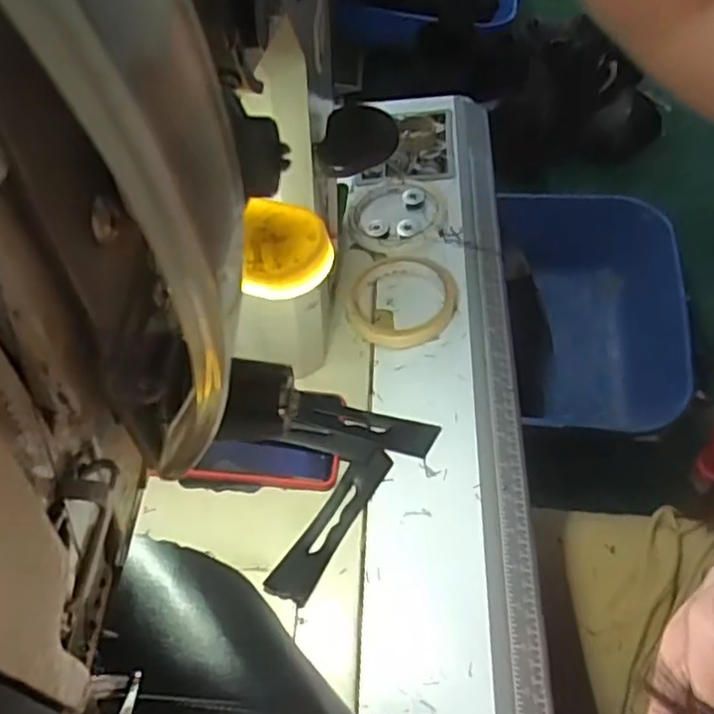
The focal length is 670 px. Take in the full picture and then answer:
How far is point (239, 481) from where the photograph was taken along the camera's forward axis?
478mm

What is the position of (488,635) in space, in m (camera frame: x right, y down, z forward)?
(0.081, 0.172, 0.412)

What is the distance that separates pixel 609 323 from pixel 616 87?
26.16 inches

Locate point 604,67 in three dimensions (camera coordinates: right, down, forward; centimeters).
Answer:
(61.4, -71.8, 167.0)

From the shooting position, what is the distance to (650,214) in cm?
150.0

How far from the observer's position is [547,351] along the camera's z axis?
139.3cm

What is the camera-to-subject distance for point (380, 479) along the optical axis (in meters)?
0.486

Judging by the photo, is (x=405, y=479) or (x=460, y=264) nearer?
(x=405, y=479)

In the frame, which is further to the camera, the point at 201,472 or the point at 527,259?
the point at 527,259

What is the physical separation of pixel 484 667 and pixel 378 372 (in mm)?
235

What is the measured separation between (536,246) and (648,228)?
0.256m

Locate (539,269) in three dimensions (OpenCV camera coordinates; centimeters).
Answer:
(40.0, -19.1, 146.8)

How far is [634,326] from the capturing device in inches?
55.92

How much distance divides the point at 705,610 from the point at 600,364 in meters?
1.044

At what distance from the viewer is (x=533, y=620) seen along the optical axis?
42.8 cm

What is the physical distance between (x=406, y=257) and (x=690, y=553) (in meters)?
0.343

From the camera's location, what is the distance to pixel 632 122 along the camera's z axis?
5.606 feet

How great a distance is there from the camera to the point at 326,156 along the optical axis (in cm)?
38.4

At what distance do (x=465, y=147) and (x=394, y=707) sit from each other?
0.533 metres

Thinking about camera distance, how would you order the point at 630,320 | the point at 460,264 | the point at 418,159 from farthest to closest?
1. the point at 630,320
2. the point at 418,159
3. the point at 460,264

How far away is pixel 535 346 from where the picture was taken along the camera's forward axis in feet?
4.582

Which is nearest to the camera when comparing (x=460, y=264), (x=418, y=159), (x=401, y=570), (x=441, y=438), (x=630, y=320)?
(x=401, y=570)
